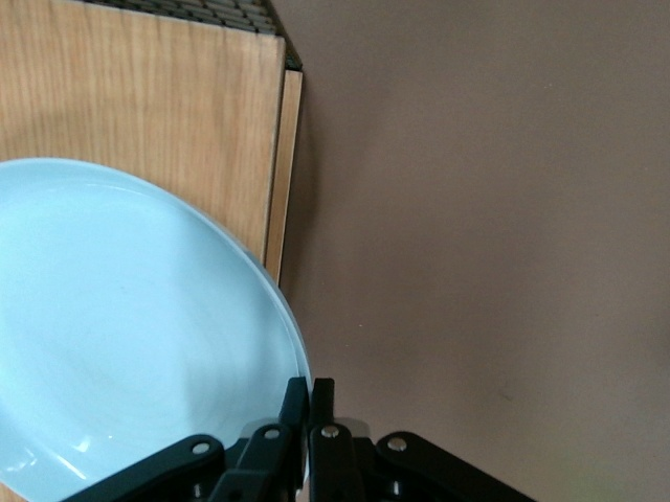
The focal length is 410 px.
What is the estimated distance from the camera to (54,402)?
0.195m

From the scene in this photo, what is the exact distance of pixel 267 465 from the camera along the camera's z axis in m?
0.102

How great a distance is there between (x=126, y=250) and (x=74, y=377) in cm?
7.5

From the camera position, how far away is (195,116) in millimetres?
156

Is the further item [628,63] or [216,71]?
[628,63]

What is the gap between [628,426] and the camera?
436mm

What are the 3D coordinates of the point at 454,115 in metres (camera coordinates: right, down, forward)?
(0.092, -0.108, 0.317)

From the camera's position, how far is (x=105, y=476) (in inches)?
7.80

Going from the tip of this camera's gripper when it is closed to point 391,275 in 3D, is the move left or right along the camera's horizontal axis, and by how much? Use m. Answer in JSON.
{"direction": "right", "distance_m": 0.058}

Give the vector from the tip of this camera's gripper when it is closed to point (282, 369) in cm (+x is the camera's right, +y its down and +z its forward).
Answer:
(-1.2, -1.1, 0.4)

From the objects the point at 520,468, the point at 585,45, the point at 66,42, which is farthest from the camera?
the point at 520,468

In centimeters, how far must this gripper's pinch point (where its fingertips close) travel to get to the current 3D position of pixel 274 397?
1.8

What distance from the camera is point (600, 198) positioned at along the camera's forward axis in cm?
34.3

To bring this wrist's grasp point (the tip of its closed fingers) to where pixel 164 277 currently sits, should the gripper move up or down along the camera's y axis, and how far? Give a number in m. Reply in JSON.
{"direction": "up", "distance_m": 0.049}

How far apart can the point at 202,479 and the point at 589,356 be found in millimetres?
414

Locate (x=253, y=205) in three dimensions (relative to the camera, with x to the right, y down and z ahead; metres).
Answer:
(-0.034, -0.019, 0.167)

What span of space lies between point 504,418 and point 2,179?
45.7cm

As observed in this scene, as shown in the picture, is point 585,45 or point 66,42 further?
point 585,45

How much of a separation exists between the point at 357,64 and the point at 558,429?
1.385 ft

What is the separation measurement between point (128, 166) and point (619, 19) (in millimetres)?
349

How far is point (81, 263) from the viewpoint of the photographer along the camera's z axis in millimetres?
169

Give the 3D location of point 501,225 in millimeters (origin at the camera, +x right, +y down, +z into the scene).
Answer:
(142, -24, 350)

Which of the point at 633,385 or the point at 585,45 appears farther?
the point at 633,385

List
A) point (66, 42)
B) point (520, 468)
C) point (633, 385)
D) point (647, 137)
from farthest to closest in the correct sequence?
point (520, 468), point (633, 385), point (647, 137), point (66, 42)

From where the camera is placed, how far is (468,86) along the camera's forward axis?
0.310 metres

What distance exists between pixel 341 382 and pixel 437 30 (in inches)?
12.56

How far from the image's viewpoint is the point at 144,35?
0.146m
